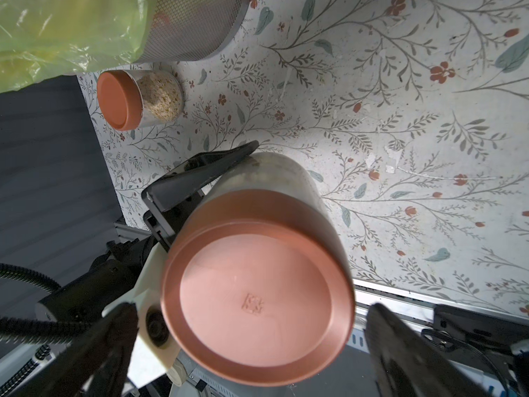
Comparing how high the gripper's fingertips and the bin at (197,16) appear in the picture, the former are lower.
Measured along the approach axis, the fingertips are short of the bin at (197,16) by 25 centimeters.
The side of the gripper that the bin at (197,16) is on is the left.
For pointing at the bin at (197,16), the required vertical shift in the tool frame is up.
